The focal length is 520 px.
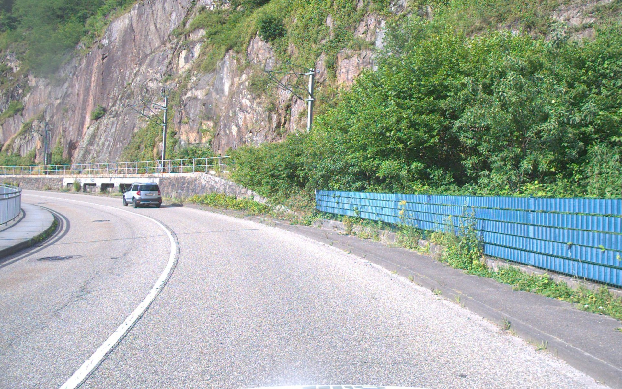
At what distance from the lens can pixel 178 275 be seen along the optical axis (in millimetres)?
9927

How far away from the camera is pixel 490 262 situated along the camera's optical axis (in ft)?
30.2

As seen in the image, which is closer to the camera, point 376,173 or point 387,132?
point 387,132

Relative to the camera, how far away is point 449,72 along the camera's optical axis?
50.2 ft

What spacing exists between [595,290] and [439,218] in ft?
17.3

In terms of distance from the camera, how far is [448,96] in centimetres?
1586

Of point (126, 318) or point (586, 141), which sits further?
point (586, 141)

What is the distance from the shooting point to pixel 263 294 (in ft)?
26.0

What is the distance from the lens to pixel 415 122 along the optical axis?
1644cm

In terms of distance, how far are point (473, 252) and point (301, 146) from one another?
1639 cm

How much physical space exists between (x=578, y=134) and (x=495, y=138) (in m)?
2.14

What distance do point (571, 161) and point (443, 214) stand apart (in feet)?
17.4

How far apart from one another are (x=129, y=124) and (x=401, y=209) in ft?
198

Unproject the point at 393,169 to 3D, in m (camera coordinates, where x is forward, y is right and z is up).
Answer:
(15.88, 2.36, 0.65)

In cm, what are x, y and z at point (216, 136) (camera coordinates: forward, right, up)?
(5183, -989, 518)

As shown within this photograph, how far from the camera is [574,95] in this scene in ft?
41.3

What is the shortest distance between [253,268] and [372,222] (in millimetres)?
6383

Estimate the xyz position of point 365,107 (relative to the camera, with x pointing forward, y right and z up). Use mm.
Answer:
(19075, 1807, 2922)

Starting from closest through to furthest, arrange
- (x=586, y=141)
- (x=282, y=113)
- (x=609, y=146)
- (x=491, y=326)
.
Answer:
1. (x=491, y=326)
2. (x=609, y=146)
3. (x=586, y=141)
4. (x=282, y=113)

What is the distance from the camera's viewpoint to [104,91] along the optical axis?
7572cm

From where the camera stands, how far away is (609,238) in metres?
6.55

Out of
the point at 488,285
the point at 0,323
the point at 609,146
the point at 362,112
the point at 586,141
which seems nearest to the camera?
the point at 0,323

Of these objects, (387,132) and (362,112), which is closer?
(387,132)
